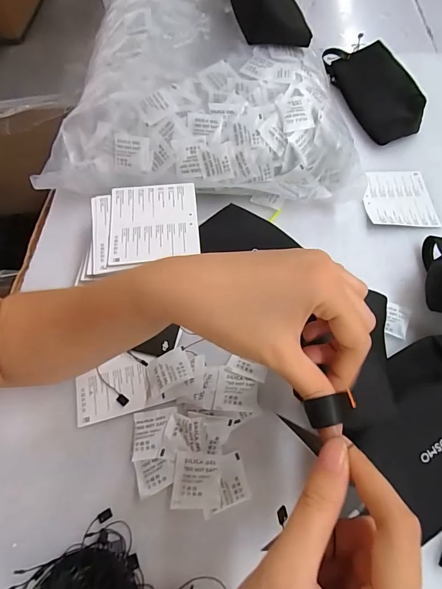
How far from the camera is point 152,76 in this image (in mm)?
439

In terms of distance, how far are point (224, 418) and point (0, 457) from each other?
0.201 metres

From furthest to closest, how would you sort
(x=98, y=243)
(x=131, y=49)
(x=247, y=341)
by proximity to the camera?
(x=131, y=49) → (x=98, y=243) → (x=247, y=341)

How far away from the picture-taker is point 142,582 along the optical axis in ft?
0.899

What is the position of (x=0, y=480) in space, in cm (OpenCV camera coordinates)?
(-18.6, 16.0, 32.7)

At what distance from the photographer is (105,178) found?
16.73 inches

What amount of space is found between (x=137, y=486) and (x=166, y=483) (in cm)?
2.8

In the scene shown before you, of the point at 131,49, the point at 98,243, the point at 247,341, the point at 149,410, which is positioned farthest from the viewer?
the point at 131,49

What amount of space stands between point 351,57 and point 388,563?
0.686m

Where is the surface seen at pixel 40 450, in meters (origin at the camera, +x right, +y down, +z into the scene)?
(-0.158, 0.139, 0.335)

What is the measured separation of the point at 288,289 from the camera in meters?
0.176

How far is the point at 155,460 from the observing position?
31.0 centimetres

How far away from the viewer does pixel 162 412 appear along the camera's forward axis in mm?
335

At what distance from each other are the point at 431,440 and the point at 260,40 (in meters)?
0.497

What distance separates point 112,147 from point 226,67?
168 millimetres

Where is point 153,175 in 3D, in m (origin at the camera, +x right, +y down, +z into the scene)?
(-0.076, -0.139, 0.424)

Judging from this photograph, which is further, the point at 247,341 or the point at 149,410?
the point at 149,410

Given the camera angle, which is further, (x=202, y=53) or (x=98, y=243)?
(x=202, y=53)

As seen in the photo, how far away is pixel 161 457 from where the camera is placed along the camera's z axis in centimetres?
30.9

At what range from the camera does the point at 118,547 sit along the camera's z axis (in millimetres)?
286

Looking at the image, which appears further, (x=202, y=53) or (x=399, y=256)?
(x=202, y=53)

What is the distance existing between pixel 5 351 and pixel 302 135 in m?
0.369

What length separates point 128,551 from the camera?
0.285 meters
